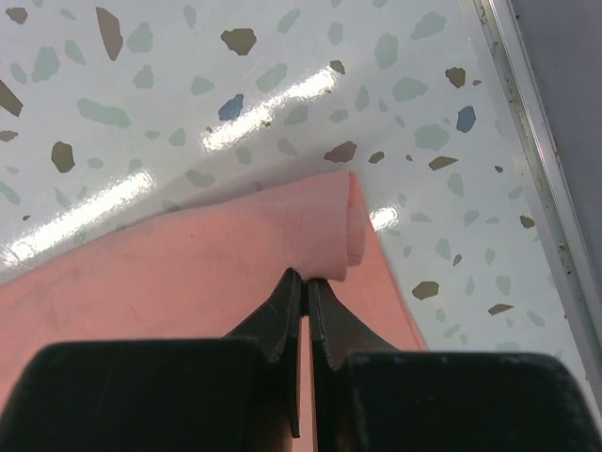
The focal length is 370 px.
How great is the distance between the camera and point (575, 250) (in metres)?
0.272

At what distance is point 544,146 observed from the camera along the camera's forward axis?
9.89 inches

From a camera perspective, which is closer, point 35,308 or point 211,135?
point 211,135

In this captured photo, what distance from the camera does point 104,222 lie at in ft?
0.789

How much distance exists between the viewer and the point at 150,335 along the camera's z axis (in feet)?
0.854

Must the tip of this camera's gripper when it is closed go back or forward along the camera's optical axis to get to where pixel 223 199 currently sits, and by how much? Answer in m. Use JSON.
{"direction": "forward", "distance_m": 0.090}

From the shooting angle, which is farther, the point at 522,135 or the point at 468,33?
the point at 522,135

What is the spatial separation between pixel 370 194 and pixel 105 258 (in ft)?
0.589

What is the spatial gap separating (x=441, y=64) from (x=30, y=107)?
248mm

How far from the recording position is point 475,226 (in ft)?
0.823

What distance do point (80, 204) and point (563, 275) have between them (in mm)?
340

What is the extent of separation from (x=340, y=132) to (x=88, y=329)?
0.219 m

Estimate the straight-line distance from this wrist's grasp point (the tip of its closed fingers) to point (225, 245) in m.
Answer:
0.107

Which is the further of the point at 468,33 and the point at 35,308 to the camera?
the point at 35,308

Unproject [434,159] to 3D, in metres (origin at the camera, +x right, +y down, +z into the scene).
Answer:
(0.081, -0.046, 0.237)

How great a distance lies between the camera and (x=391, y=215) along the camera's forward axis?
0.247 m

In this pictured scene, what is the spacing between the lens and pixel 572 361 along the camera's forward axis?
0.939 feet

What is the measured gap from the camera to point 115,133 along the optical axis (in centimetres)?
22.5

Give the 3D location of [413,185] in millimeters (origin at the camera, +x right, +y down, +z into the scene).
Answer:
(68, -30, 241)

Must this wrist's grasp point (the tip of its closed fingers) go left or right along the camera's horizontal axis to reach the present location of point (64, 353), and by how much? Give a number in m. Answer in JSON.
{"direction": "left", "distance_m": 0.021}

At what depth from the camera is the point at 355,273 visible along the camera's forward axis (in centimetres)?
25.6

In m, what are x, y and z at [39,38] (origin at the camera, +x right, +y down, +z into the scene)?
(-0.153, -0.110, 0.208)

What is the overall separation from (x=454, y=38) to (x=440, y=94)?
0.032 metres

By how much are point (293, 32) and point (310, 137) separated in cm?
6.0

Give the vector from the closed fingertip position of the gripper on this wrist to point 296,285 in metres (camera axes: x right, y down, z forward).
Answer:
(-0.002, -0.001, -0.031)
